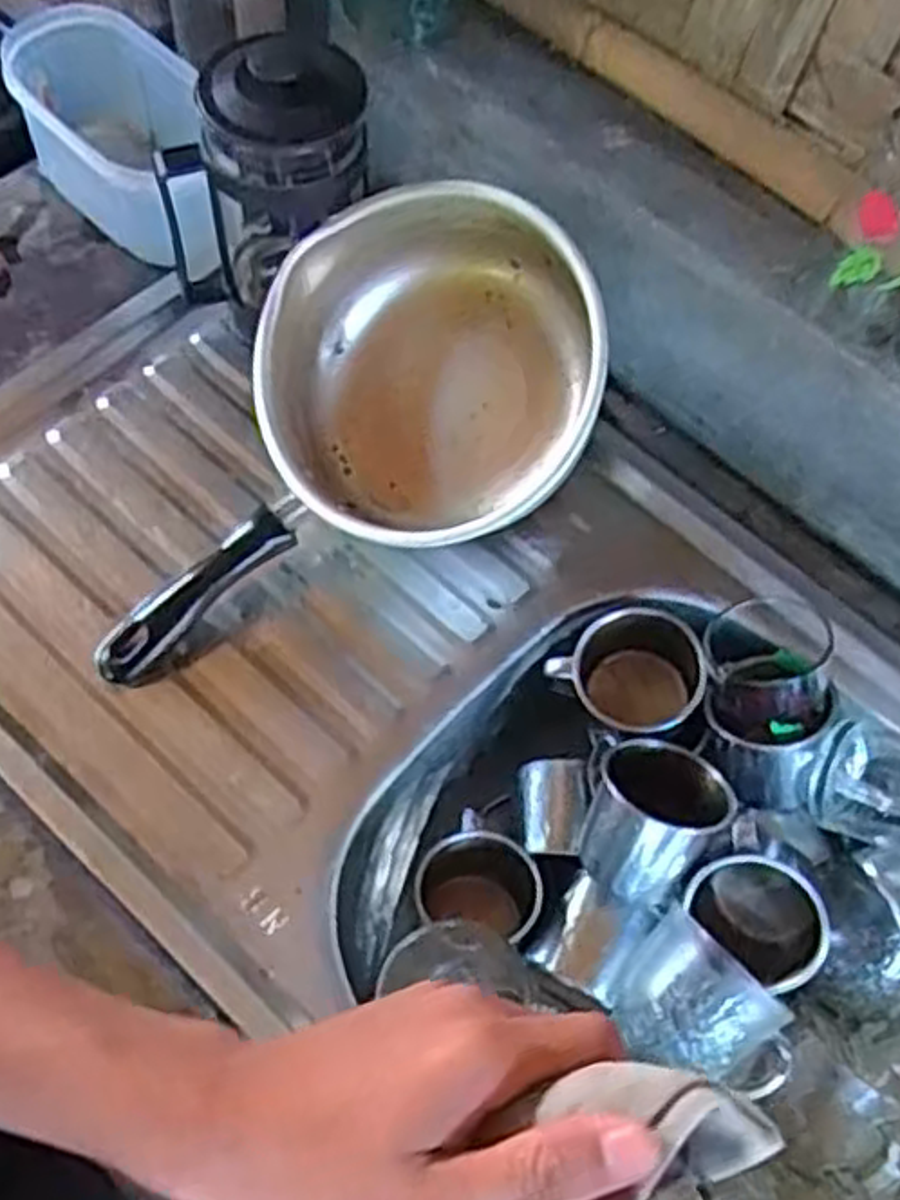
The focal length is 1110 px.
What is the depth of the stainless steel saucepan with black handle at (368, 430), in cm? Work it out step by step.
Edges: (375, 194), (142, 680)
True size ≈ 30.4 cm
Apparent size = √((375 − 142)² + (680 − 194)²) = 539 px
Distance = focal length × true size ÷ apparent size = 1110 × 30.4 ÷ 539 = 62.6 cm
